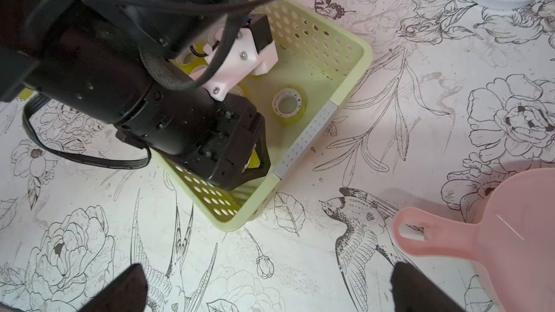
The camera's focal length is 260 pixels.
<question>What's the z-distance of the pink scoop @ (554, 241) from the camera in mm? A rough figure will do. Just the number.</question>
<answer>227</answer>
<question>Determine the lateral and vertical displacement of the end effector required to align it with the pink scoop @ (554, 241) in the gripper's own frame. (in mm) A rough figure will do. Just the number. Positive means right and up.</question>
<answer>(251, -93)</answer>
